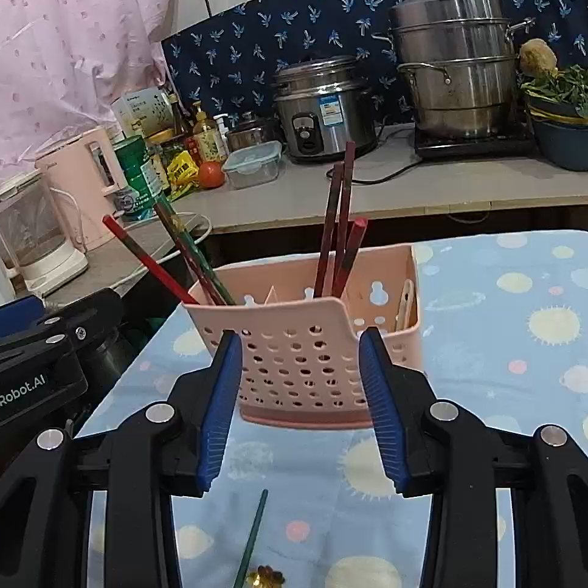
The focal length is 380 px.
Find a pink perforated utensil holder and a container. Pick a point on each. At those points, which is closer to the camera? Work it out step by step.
Pink perforated utensil holder: at (302, 378), depth ≈ 29.3 cm
Container: at (255, 164), depth ≈ 88.2 cm
Depths: 29.3 < 88.2
Answer: pink perforated utensil holder
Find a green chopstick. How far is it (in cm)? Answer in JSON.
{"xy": [252, 540], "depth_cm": 22.7}
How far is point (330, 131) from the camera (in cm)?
88.4
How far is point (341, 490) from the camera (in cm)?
25.5
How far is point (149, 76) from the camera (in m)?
1.167
